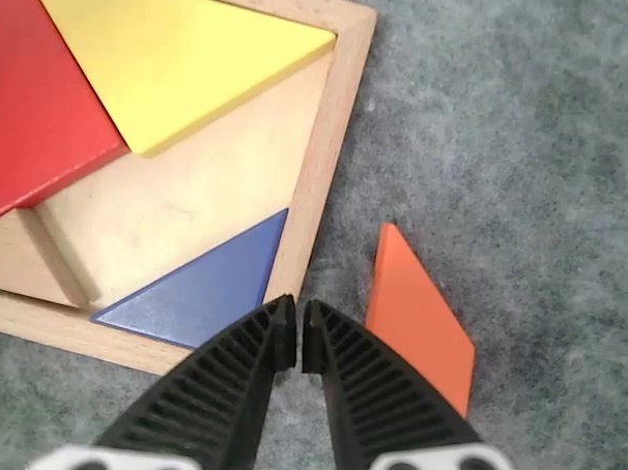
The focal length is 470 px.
> Estimate the camera's range to the dark blue triangle at x=200, y=289. I need it in m.
0.143
> Estimate the camera's range to the spot at pixel x=279, y=324. I need it in m.
0.114
> Estimate the camera's range to the spot at pixel x=2, y=16. I need it in m.
0.138
